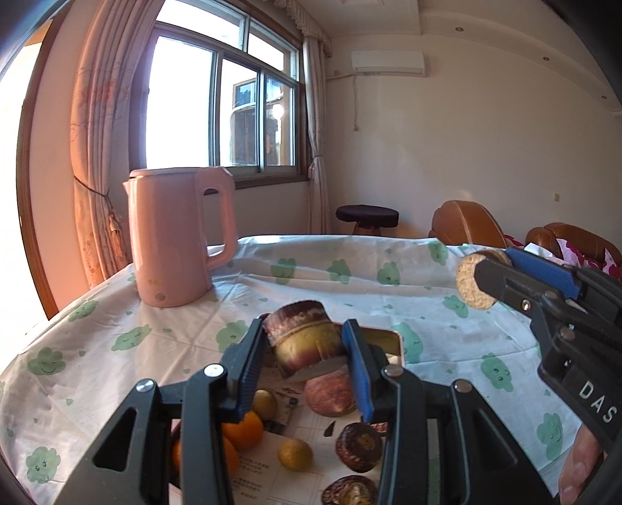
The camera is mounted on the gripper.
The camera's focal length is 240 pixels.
* **direct distance the stool located at (367, 218)–the pink electric kettle located at (179, 237) (cm):** 186.0
* **real distance the spot at (393, 392) to the spot at (337, 80) (cm):** 293.9
* **sensor-to-pink electric kettle located at (179, 237) distance (cm):** 32.1
* **the open fruit box located at (383, 336) distance from the reddish apple located at (331, 392) (cm):** 9.1
* **the reddish apple located at (331, 392) camera range (cm):** 16.1
* **the stool located at (367, 218) depth from viewpoint (cm):** 198.6
* **point-to-point distance the spot at (213, 319)–the spot at (309, 375) (cm):** 24.8
* **depth of the spot at (300, 354) (cm):** 9.2
